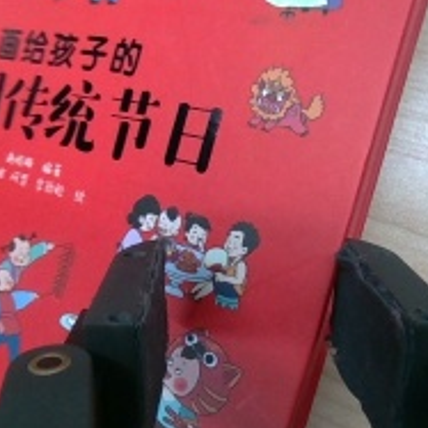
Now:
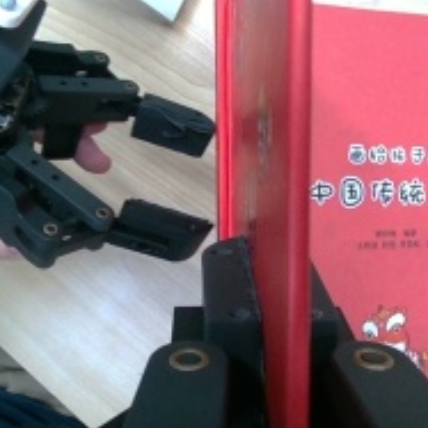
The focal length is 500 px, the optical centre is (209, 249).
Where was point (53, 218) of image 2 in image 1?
out of view
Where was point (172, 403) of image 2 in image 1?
on the gripper
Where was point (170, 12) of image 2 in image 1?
out of view
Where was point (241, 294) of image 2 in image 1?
on the gripper
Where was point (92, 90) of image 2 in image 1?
out of view
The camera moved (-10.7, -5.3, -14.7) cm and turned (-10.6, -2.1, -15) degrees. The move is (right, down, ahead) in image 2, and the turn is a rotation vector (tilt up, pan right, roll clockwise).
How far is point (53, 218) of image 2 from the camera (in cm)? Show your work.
In image 1: out of view, so can't triangulate
Depth by eye ≈ 19.1 cm
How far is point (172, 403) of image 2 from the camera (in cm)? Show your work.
In image 1: it moves with the camera, so can't triangulate
Depth by eye ≈ 6.2 cm
